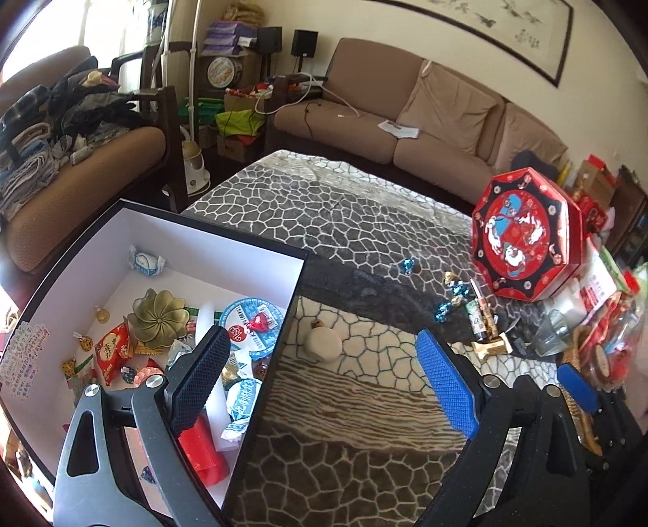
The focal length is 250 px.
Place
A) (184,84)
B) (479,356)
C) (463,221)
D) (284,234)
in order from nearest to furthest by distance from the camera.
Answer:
(479,356), (284,234), (463,221), (184,84)

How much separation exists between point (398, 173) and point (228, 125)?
3.229 feet

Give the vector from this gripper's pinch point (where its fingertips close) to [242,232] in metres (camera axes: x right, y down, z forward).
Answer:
(-0.087, -0.066, 0.134)

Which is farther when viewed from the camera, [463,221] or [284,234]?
[463,221]

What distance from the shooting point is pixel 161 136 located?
0.70 metres

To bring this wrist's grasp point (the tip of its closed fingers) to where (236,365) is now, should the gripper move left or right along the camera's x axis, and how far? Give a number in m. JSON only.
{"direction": "left", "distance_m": 0.084}

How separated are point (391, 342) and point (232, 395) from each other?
229 mm

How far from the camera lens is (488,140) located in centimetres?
122.9

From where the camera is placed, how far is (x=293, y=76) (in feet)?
3.49

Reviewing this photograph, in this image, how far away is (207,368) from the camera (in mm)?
85

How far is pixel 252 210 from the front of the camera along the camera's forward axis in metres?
0.47

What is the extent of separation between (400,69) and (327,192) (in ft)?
4.16

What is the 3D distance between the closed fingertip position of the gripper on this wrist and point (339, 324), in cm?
21.5

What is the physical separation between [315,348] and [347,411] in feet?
0.29

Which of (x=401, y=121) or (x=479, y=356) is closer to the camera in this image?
(x=479, y=356)

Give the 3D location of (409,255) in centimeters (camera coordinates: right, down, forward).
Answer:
(17.0, -1.1, 46.9)

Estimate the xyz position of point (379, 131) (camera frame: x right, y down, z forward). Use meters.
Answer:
(0.273, -0.614, 1.054)

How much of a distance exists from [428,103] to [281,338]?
1544mm

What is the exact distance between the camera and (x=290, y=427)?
0.23 m

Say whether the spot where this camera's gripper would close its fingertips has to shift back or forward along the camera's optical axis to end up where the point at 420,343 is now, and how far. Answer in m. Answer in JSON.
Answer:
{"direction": "back", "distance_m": 0.023}

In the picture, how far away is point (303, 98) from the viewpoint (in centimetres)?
118.1

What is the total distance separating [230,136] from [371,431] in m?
1.53

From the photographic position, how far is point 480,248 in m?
0.48

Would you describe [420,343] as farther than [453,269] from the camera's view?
No

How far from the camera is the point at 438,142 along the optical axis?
3.785ft

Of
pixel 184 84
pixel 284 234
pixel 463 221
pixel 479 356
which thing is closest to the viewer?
pixel 479 356

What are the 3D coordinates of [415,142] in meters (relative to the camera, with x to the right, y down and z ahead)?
(0.445, -0.562, 1.039)
